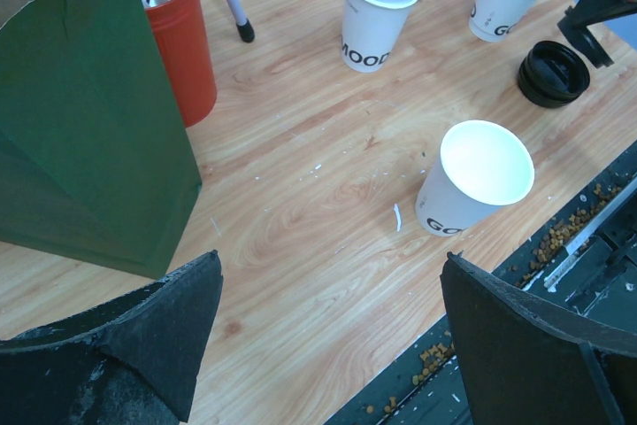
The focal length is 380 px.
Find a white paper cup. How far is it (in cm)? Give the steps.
Location: (480, 177)
Edge pixels: (446, 134), (488, 215)
Apparent size = √((488 − 446)² + (215 − 134)²) = 91 px
Real size ≈ 8.2 cm
Depth = focal length × real size ÷ apparent size = 380 × 8.2 ÷ 91 = 34.2 cm
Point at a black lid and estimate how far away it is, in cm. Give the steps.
Location: (553, 71)
Edge pixels: (529, 53), (574, 98)
Apparent size = √((574 − 529)² + (98 − 53)²) = 64 px
Real size ≈ 8.7 cm
Depth = focal length × real size ÷ apparent size = 380 × 8.7 ÷ 64 = 51.7 cm
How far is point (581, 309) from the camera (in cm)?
41.3
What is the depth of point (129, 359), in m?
0.080
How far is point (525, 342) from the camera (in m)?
0.085
